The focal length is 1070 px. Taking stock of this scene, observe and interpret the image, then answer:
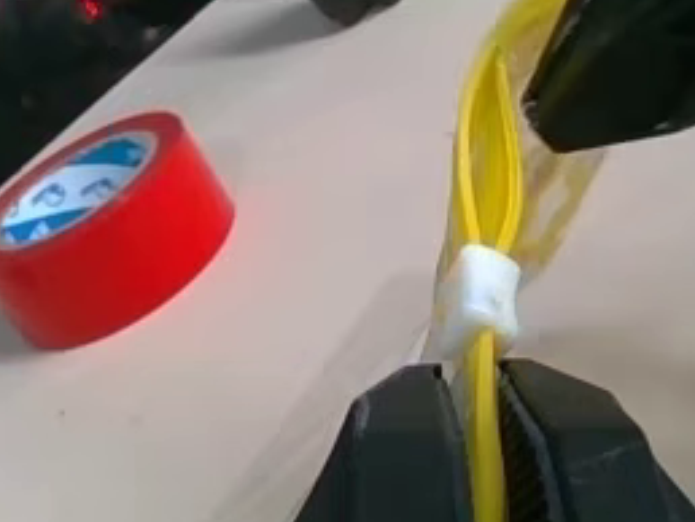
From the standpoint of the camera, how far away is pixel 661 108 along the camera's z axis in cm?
14.1

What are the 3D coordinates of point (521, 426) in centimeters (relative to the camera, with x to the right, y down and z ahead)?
(1.3, 1.3, 8.1)

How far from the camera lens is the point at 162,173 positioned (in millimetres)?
436

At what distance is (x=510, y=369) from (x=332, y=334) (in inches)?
10.61

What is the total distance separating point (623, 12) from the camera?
132 mm

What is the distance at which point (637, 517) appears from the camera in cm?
6.9

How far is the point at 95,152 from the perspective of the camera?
19.16 inches

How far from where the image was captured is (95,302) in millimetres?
428

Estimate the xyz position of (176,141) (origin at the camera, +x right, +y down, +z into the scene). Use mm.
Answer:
(-71, -48, 449)

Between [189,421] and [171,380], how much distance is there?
0.103 ft

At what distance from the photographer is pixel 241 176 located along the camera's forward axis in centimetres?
50.3

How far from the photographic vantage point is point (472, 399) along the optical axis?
89mm

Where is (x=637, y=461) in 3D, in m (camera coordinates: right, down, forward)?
(0.020, 0.014, 0.074)

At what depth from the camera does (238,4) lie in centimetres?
74.3
